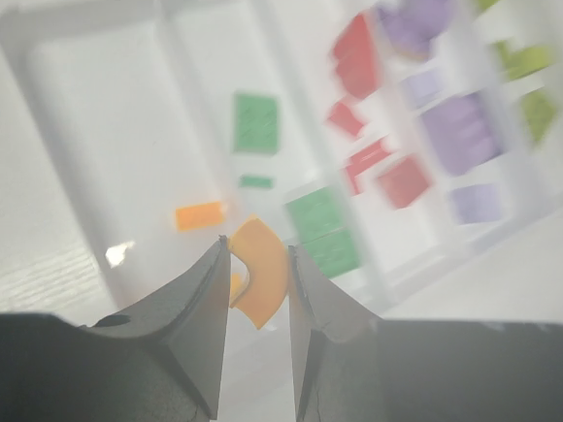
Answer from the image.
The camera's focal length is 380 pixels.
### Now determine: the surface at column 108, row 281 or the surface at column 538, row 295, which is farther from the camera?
the surface at column 538, row 295

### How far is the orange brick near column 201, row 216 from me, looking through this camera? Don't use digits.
twenty-six centimetres

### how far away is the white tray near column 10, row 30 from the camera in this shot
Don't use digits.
twenty-two centimetres

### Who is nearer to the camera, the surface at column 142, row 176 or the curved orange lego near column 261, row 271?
the curved orange lego near column 261, row 271

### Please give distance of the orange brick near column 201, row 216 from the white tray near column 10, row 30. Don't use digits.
sixteen centimetres

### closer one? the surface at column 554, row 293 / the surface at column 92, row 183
the surface at column 92, row 183

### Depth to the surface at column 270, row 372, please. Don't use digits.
twenty-eight centimetres

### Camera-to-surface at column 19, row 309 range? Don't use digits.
twenty-three centimetres

